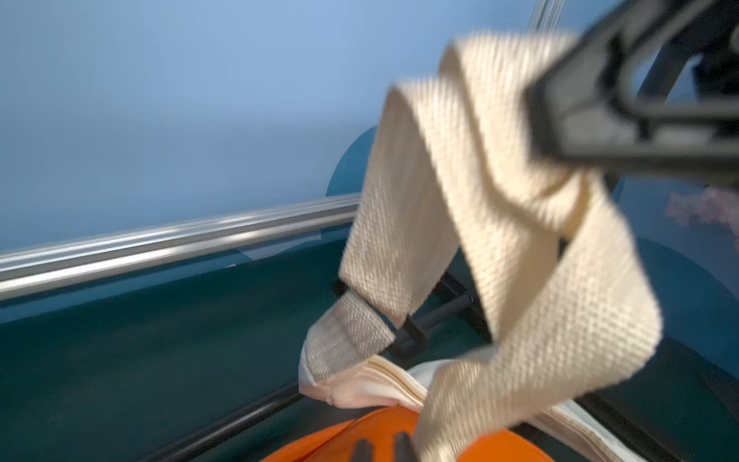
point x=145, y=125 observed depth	354 mm
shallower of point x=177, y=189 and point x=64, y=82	Point x=64, y=82
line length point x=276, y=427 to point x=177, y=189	266 mm
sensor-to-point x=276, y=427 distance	305 mm
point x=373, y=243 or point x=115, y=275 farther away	Point x=115, y=275
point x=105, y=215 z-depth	369 mm
